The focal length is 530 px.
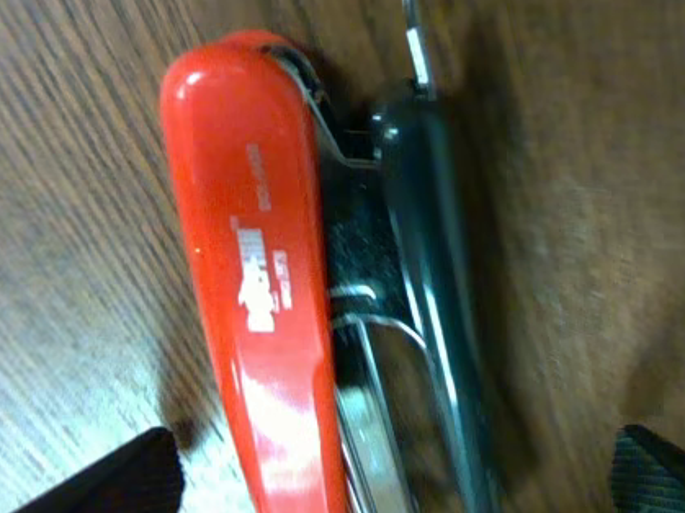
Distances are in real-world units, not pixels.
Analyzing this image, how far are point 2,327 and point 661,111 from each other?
10.8 cm

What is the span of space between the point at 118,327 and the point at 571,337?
0.252ft

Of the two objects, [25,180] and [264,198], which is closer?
[264,198]

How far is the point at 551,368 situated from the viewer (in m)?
0.093

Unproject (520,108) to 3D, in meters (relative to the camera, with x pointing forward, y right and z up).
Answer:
(0.073, 0.025, 0.021)

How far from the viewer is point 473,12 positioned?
2.69 inches

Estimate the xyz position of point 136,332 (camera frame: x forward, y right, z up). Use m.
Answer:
(0.092, -0.034, -0.013)

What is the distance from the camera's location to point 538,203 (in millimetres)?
79

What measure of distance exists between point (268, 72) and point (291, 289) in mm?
24

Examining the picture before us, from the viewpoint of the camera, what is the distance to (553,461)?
4.03 inches

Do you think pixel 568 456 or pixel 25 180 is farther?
pixel 568 456

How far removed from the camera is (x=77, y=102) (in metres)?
0.076

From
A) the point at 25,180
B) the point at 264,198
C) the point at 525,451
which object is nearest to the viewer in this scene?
the point at 264,198

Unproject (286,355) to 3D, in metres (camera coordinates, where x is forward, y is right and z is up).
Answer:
(0.067, -0.007, -0.012)

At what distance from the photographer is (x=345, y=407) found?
0.079 meters

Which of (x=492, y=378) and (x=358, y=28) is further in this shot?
(x=492, y=378)

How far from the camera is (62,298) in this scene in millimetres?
90

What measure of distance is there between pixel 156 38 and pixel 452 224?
45 millimetres

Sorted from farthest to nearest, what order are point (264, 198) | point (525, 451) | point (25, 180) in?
point (525, 451)
point (25, 180)
point (264, 198)

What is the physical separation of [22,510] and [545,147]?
0.275ft

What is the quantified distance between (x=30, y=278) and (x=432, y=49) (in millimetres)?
70

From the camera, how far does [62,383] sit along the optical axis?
9.7cm

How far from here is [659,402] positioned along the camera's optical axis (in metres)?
0.095
